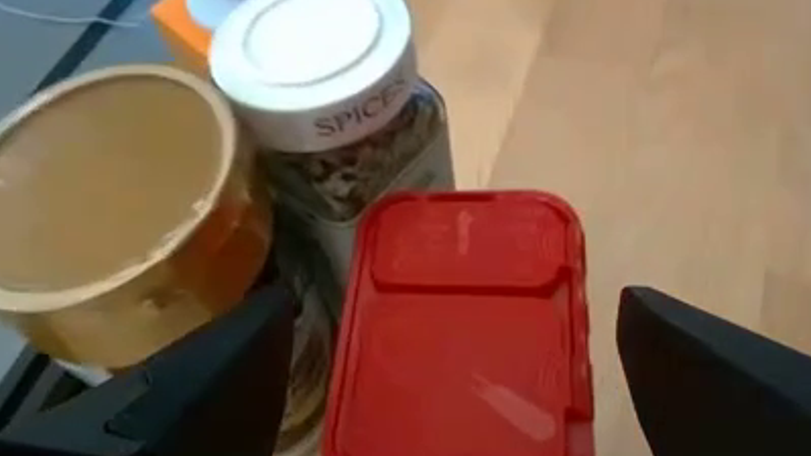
Question: From the camera's view, the tan-brown-lidded jar is not on which side of the red lid: left or right? Answer in JSON.
Answer: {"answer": "right"}

Question: If the tan-brown-lidded jar and the red lid exchange spots in this image, where does the tan-brown-lidded jar sit relative to the red lid, right or left? Answer in JSON.
Answer: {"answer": "right"}

